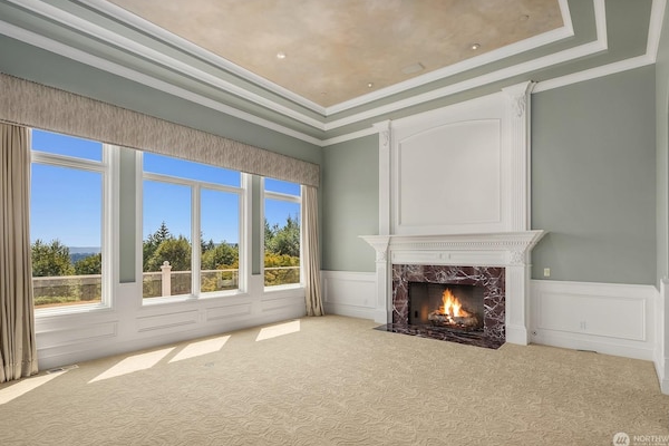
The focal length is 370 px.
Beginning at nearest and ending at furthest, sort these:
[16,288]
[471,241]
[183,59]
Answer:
[16,288] → [183,59] → [471,241]

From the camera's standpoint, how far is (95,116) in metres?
4.26

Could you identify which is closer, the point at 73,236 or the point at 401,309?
the point at 73,236

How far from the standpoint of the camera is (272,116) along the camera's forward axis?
6112 mm

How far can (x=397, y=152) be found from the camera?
6.24 meters

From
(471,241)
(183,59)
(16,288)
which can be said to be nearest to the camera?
(16,288)

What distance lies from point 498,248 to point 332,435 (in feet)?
11.7

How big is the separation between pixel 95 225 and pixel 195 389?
2432 millimetres

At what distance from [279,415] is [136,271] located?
2884 millimetres

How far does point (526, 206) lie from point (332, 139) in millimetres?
3704

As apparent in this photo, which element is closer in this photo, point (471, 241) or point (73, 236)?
point (73, 236)

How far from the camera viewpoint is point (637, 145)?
424 cm

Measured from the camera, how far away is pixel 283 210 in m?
6.80

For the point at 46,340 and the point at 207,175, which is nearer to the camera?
the point at 46,340

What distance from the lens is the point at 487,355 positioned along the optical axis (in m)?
4.37

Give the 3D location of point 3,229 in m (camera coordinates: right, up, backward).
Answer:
(-3.22, -0.06, -3.68)

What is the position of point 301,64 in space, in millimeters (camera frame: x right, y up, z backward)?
(-412, 2011, -4713)

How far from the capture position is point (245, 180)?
19.9 ft

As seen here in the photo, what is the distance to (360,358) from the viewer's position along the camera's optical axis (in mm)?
4292

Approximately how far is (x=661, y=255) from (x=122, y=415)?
17.0 feet

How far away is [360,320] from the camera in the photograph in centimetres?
642

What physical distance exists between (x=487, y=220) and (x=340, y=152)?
3.04m

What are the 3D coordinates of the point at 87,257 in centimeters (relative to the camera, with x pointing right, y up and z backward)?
(-291, -40, -443)
